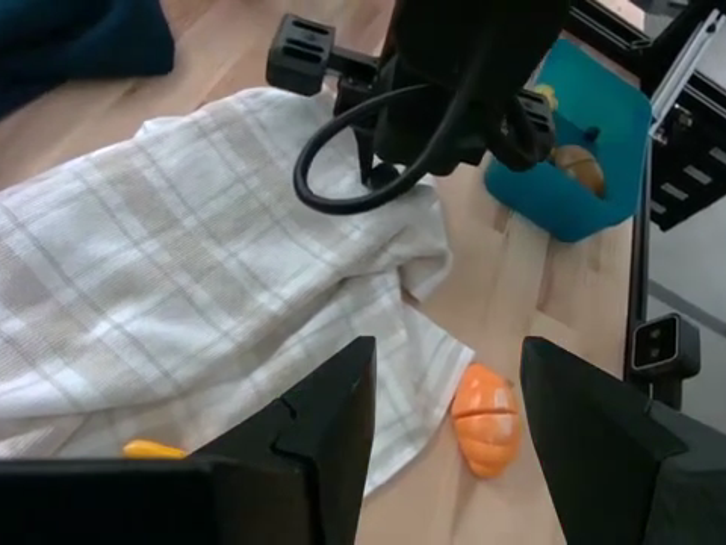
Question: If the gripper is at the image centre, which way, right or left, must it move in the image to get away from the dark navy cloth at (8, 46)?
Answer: right

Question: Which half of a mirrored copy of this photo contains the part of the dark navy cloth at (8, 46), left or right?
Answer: right

